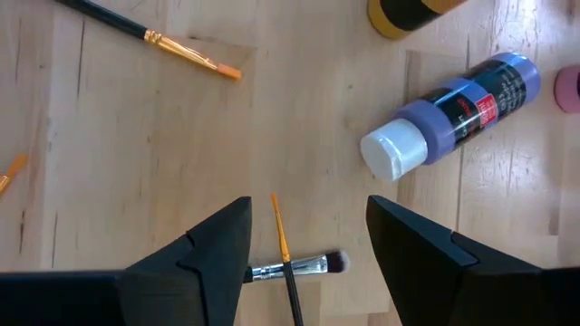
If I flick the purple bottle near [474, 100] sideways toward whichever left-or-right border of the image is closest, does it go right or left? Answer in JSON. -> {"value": "right"}
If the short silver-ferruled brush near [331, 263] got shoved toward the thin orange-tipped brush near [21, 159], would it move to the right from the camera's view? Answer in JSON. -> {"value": "no"}
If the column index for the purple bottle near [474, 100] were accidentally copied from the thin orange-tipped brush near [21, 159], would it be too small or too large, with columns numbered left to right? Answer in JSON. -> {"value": "too small"}
